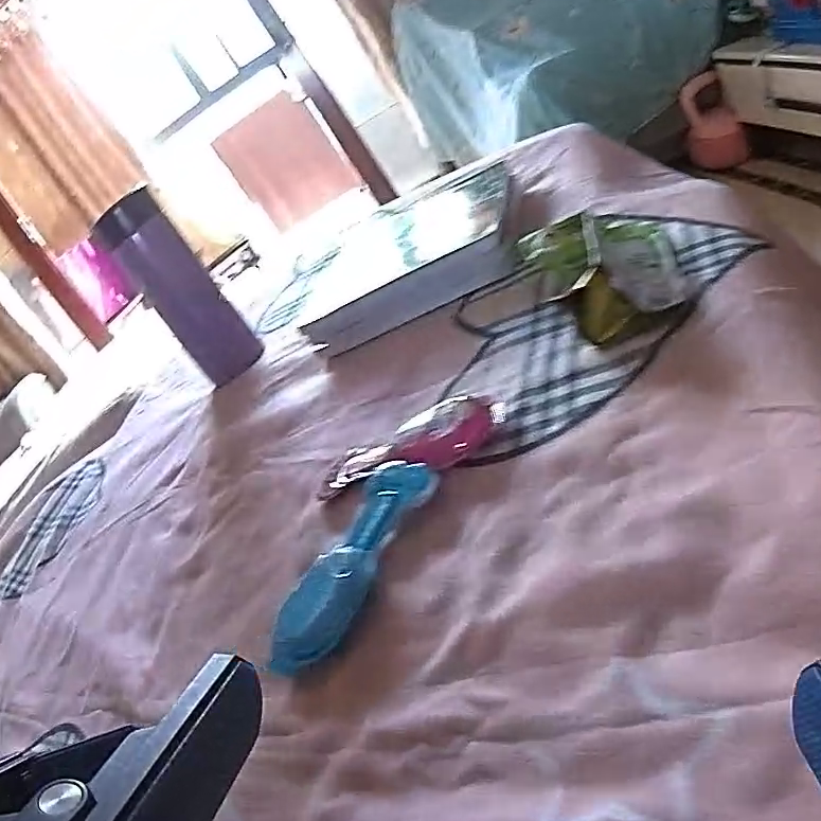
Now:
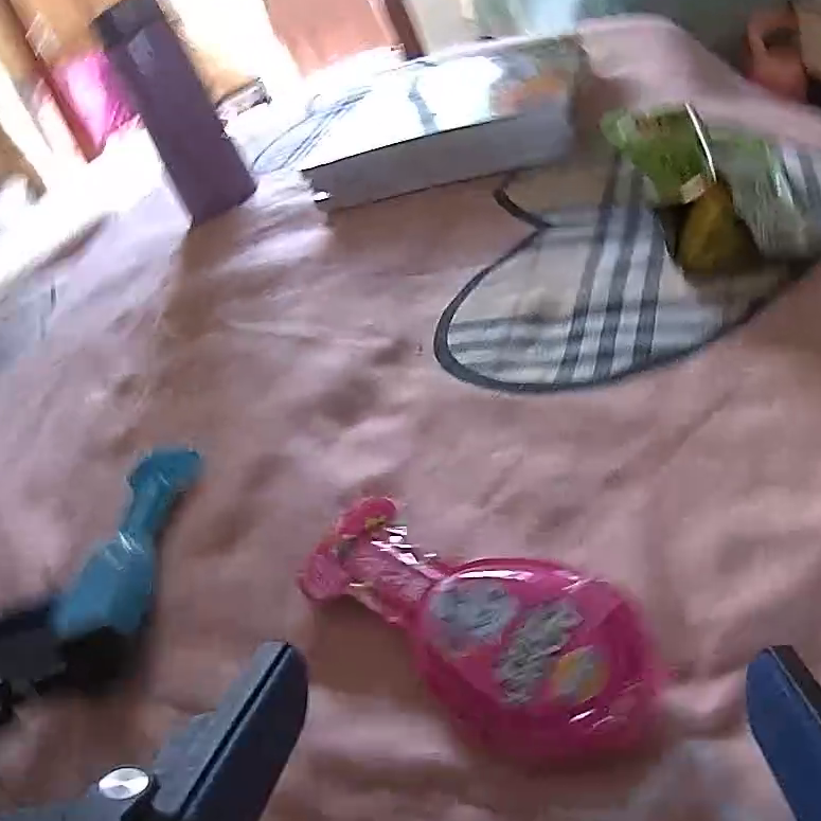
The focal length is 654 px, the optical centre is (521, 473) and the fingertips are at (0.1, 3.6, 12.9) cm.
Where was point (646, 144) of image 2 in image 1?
[554, 252]
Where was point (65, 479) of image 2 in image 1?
[146, 604]
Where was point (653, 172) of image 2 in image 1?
[561, 273]
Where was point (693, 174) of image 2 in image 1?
[585, 267]
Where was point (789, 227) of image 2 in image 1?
[667, 288]
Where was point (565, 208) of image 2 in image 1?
[507, 317]
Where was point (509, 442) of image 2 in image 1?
[480, 501]
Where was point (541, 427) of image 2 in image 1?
[501, 485]
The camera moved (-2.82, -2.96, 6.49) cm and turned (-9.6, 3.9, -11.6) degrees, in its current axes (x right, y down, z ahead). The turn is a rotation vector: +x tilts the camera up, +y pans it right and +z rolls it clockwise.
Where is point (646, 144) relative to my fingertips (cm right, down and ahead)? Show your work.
Same point in image 1: (554, 252)
Lens distortion: too large to triangulate
Depth by eye ≈ 24.5 cm
Right of the camera ≈ 5.2 cm
Down from the camera ≈ -13.8 cm
Offset = (right, down, depth) - fingertips = (5.2, -13.8, 24.5) - (0.1, 3.6, 12.9) = (5.1, -17.4, 11.6) cm
Between the fingers? no
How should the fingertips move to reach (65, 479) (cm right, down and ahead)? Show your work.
Same point in image 1: (146, 604)
Lens distortion: too large to triangulate
Depth by eye ≈ 26.2 cm
Right of the camera ≈ -22.3 cm
Down from the camera ≈ 0.3 cm
Offset = (right, down, depth) - fingertips = (-22.3, 0.3, 26.2) - (0.1, 3.6, 12.9) = (-22.4, -3.3, 13.3) cm
Between the fingers? no
